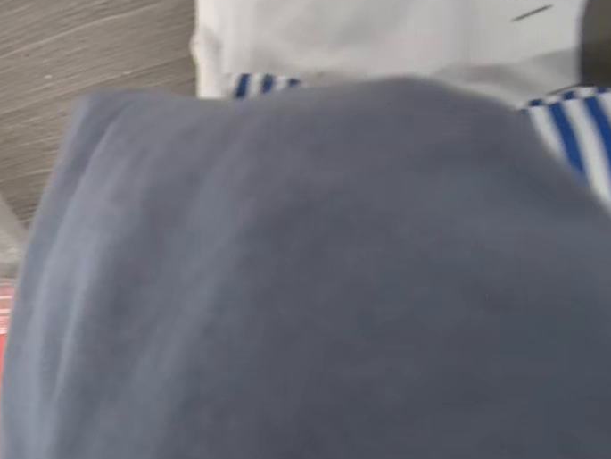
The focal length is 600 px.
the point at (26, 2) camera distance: 36 cm
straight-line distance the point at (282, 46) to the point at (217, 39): 4 cm
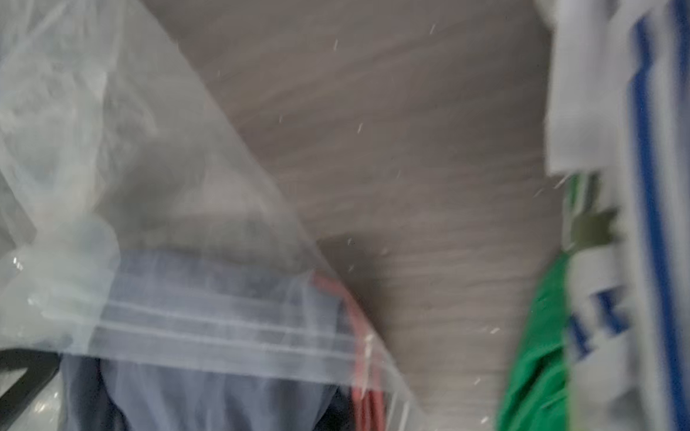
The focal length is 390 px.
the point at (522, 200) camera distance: 18 cm
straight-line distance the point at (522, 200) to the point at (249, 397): 15 cm
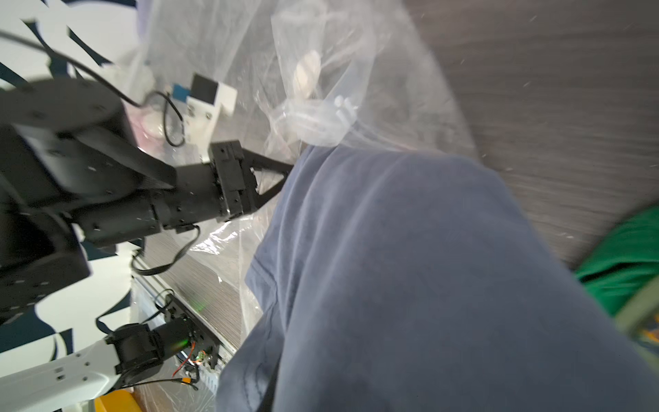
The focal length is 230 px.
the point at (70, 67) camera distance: 48 cm
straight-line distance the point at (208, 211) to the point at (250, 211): 4 cm
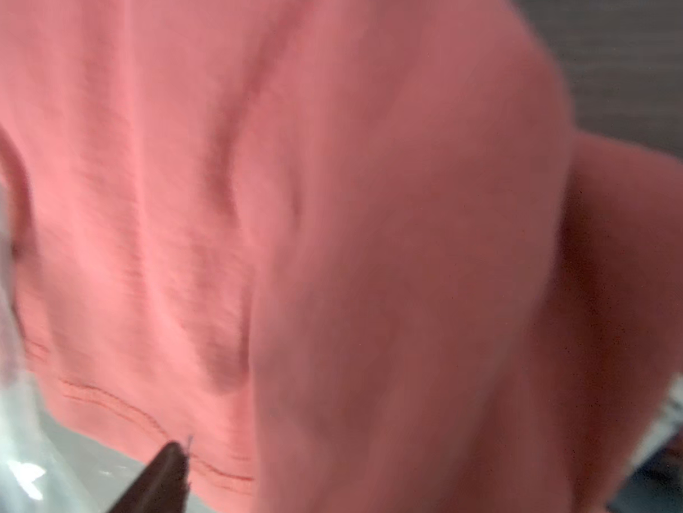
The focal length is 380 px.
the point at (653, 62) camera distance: 7 cm
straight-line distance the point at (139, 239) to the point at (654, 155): 12 cm
